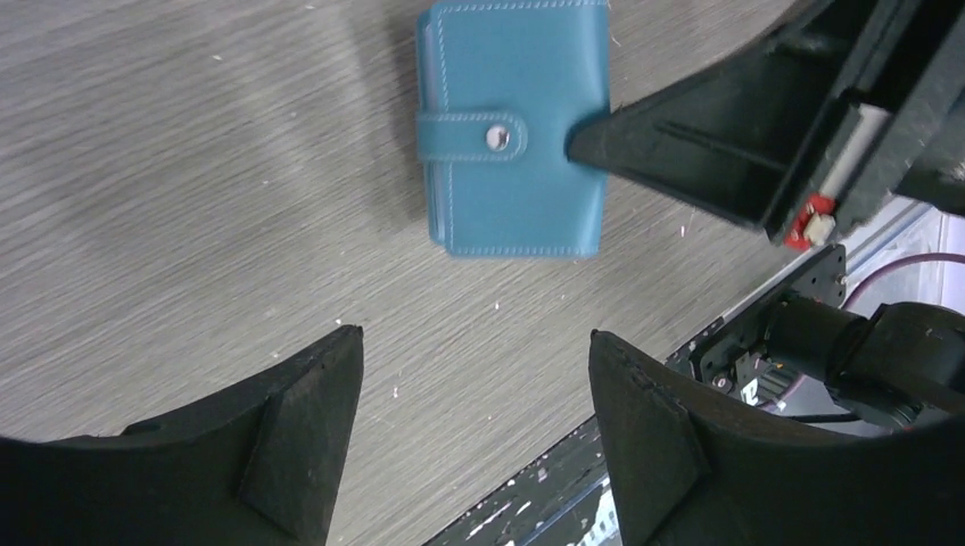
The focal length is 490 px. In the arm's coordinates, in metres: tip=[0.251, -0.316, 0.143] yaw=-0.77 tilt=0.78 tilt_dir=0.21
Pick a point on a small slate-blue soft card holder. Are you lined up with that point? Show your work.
Small slate-blue soft card holder: pixel (513, 56)
Where the gripper would land if lowered straight down: (363, 258)
Gap right in the image: about 0.045 m
Gap up in the image: about 0.089 m
Image right, in the arm's axes = (cos(yaw), sin(yaw)) = (cos(-0.77), sin(-0.77)) = (0.718, -0.696)
Image up, in the arm's axes = (-sin(yaw), cos(yaw)) = (0.696, 0.718)
Move = gap right * image right + gap up * image up = 0.045 * (0.718, -0.696) + 0.089 * (0.696, 0.718) = (0.094, 0.033) m
Target = tip + move = (0.251, -0.316) + (0.094, 0.033) = (0.345, -0.283) m
Length of the move = sqrt(0.094^2 + 0.033^2) = 0.100 m
Lined up (within 0.02 m)? 0.100 >= 0.02, so no
